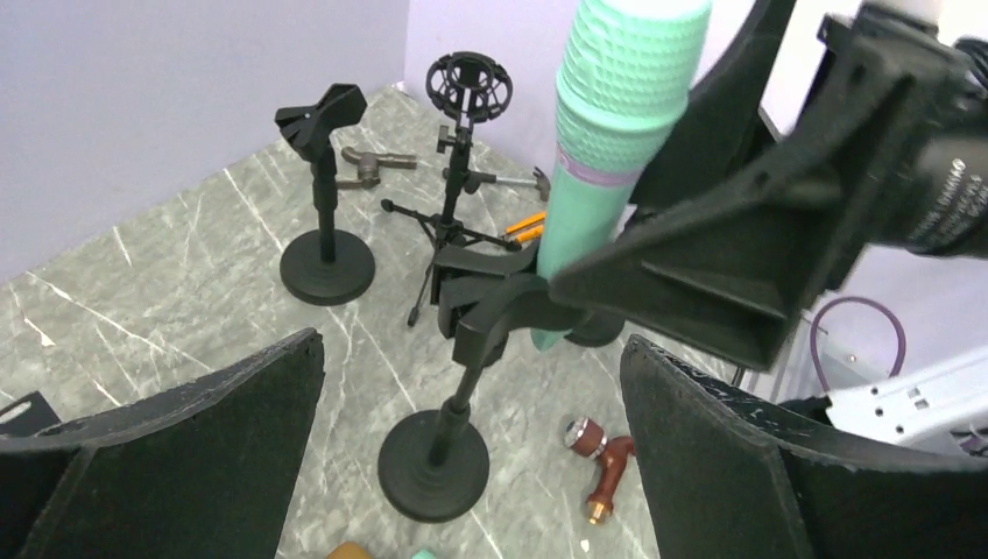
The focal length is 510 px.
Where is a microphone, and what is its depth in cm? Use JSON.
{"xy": [626, 72], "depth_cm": 15.0}
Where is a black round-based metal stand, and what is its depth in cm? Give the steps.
Pixel: (327, 284)
Edge pixels: (280, 267), (374, 267)
Apparent size = 374 − 280 = 94 px
Physical size ≈ 10.7 cm
Distance = focal length × physical size ÷ apparent size = 510 × 10.7 ÷ 94 = 58.1 cm
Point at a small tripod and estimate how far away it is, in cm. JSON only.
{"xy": [471, 76], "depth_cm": 56.2}
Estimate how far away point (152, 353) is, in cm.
50.6
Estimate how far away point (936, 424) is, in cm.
40.2
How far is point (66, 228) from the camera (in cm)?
54.0
